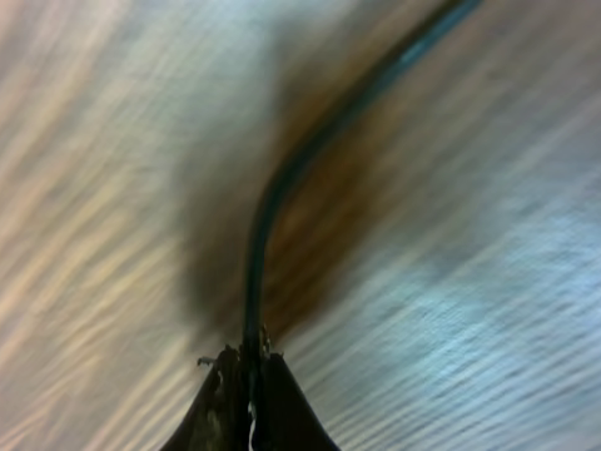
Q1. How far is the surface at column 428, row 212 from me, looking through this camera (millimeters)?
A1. About 84 mm.

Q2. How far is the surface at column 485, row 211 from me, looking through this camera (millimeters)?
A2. About 83 mm.

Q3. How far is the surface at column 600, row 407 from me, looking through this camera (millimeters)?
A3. About 98 mm.

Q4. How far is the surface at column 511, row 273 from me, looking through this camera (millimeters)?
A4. About 87 mm.

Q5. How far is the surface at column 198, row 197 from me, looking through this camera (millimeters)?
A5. About 89 mm.

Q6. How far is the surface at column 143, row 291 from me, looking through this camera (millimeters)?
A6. About 100 mm.

